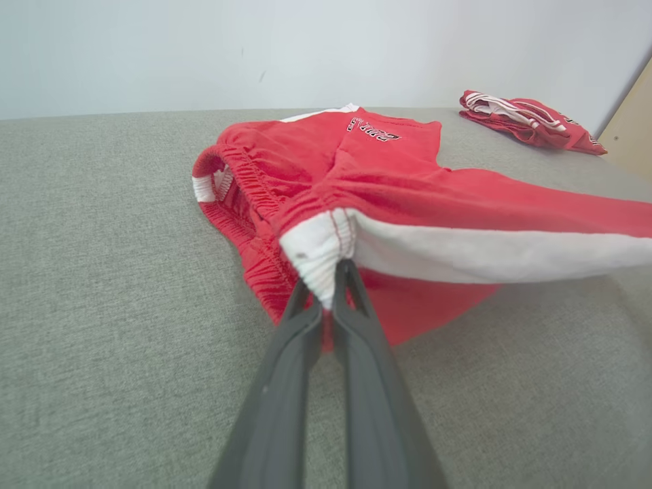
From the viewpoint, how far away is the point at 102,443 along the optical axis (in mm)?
123

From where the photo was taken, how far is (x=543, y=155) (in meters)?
0.442

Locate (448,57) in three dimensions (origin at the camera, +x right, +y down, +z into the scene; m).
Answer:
(0.256, -0.391, 0.697)

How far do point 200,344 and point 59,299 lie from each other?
0.077 metres

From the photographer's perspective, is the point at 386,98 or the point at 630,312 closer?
the point at 630,312

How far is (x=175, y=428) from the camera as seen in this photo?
132 millimetres

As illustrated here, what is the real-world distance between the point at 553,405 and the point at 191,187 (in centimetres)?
27.1

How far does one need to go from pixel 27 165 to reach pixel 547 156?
1.842 feet

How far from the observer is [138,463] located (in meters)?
0.121

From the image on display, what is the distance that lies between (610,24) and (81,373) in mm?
1272

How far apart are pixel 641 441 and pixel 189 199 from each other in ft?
1.040

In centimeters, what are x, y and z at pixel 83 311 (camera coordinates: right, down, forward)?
(-12.1, 3.3, 15.9)

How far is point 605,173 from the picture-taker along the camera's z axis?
1.474 ft

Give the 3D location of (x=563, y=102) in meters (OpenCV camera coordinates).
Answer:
(0.688, -0.414, 0.954)

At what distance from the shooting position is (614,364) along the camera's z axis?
20.9cm

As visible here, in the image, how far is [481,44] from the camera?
713 millimetres

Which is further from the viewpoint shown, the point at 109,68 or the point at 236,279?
the point at 109,68

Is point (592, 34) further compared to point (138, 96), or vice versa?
point (592, 34)

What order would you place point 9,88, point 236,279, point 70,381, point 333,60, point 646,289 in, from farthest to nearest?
point 333,60 → point 9,88 → point 646,289 → point 236,279 → point 70,381

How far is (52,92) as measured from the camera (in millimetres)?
436

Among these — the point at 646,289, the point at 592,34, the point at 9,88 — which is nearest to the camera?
the point at 646,289

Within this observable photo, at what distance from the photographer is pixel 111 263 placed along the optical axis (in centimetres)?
18.1

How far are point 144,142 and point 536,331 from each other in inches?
13.38
